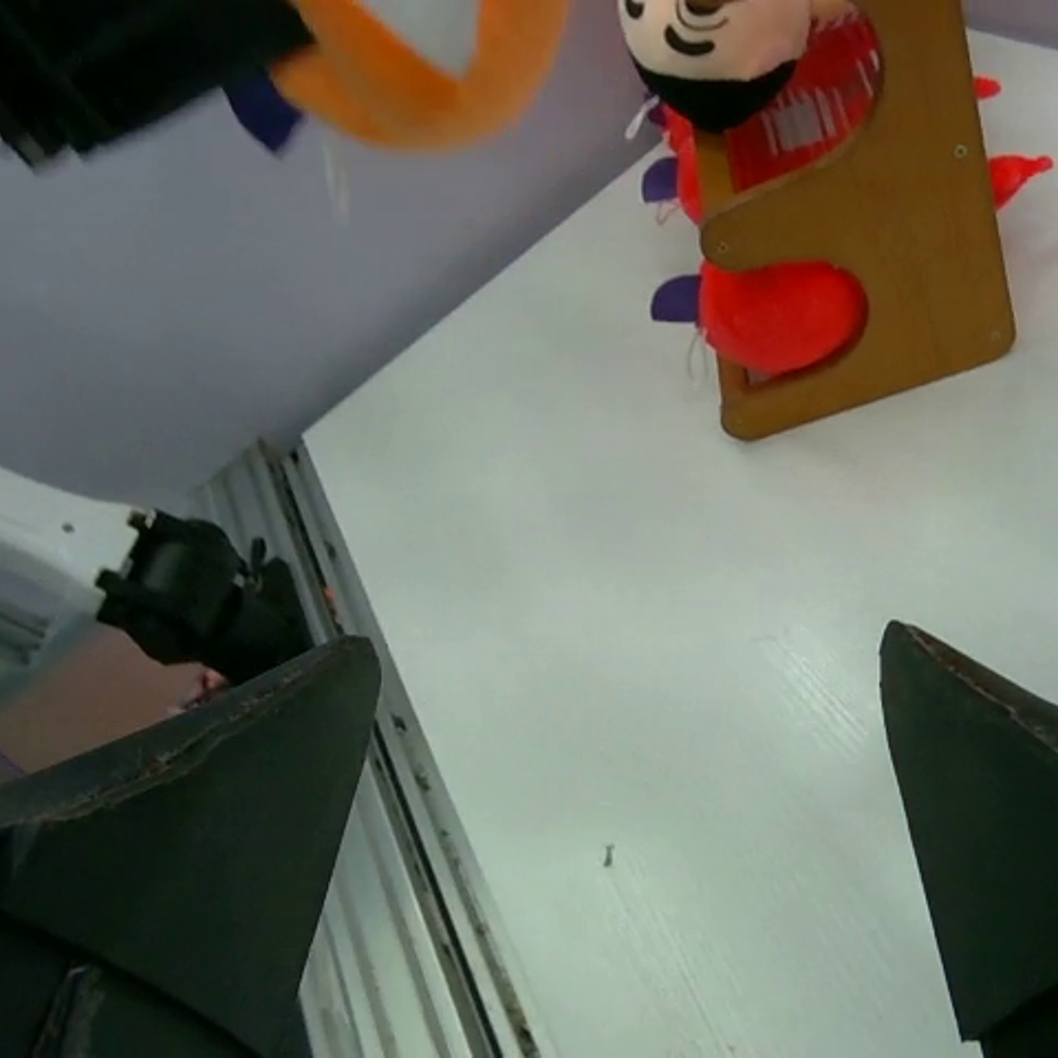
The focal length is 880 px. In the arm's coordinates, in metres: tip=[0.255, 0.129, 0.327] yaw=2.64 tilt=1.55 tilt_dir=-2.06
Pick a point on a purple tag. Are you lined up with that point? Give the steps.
Purple tag: at (679, 296)
Going straight down, the gripper lands at: (923, 996)
Offset right in the image ≈ -0.056 m
Offset up in the image ≈ 0.371 m
Image right, in the arm's axes = (cos(yaw), sin(yaw)) = (cos(2.64), sin(2.64)) = (-0.877, 0.481)
Image up, in the arm's axes = (-sin(yaw), cos(yaw)) = (-0.481, -0.877)
Move = offset right · image right + offset up · image up = -0.056 · (-0.877, 0.481) + 0.371 · (-0.481, -0.877) = (-0.129, -0.352) m
New position = tip + move = (0.255, 0.129) + (-0.129, -0.352) = (0.126, -0.223) m
Length of the move = √((-0.129)² + (-0.352)²) = 0.375 m
Lined up (within 0.02 m)? 0.375 ≥ 0.02, so no
